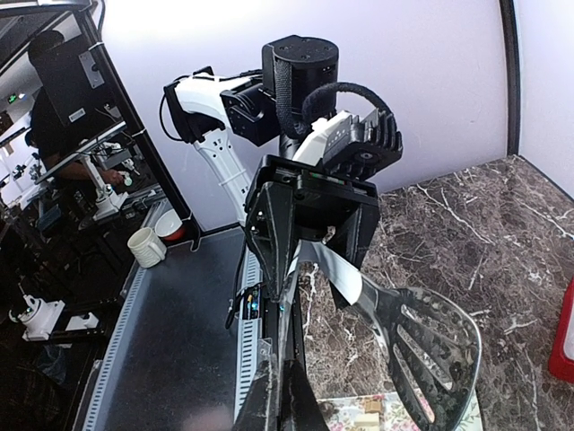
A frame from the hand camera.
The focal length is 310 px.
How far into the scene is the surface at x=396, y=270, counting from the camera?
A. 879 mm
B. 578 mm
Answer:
B
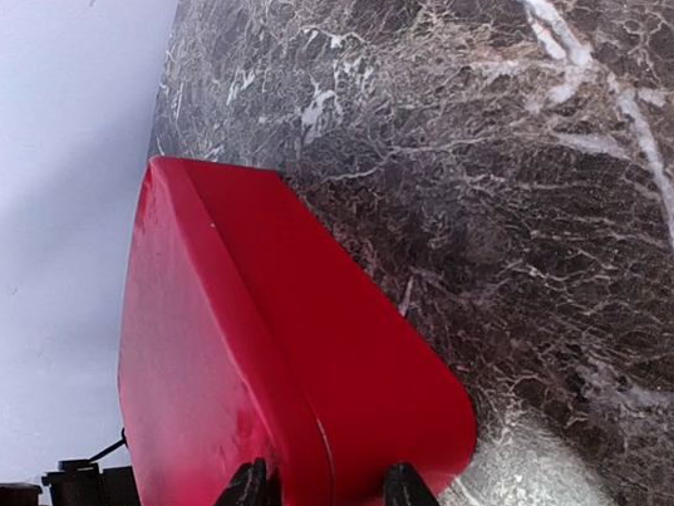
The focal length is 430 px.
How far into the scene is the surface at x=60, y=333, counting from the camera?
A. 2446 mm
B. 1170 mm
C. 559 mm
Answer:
C
